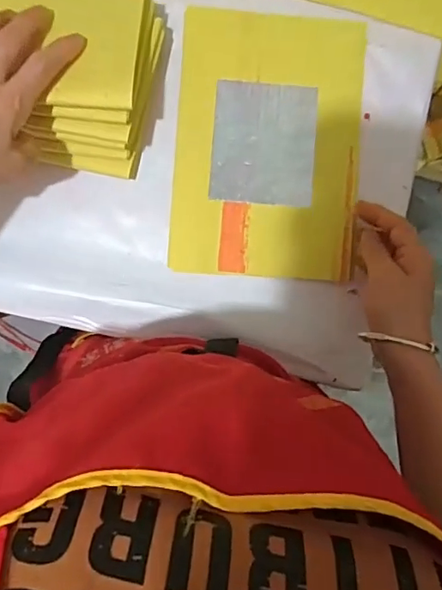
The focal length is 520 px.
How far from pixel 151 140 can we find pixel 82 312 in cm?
16.2

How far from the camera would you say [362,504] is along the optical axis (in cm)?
20.2

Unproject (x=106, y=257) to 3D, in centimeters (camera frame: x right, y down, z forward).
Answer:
(-10.0, -3.4, 45.2)

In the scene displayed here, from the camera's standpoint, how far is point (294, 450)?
230mm

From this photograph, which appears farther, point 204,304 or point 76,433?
point 204,304

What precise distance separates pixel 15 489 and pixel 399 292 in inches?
11.65

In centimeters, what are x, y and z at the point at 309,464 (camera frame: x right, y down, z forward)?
(3.7, 7.1, 22.3)

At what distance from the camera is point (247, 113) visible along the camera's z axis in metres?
0.45

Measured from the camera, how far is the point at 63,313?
17.67 inches

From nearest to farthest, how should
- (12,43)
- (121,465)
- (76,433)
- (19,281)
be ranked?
(121,465) → (76,433) → (12,43) → (19,281)

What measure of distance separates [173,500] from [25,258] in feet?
1.01

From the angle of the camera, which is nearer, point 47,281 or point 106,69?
point 106,69

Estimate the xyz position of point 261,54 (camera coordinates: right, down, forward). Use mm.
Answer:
(35, -210, 446)

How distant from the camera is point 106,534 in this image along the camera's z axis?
18.1 centimetres

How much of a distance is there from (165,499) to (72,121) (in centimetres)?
29.0

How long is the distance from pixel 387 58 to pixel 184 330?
0.994ft

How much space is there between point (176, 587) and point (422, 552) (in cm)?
9.9

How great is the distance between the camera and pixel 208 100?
446mm

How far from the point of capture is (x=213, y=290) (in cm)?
44.9

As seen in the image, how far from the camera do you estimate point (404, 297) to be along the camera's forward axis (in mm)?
392

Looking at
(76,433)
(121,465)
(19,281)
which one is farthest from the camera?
(19,281)

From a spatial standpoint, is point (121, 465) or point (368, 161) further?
point (368, 161)

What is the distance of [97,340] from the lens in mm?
463
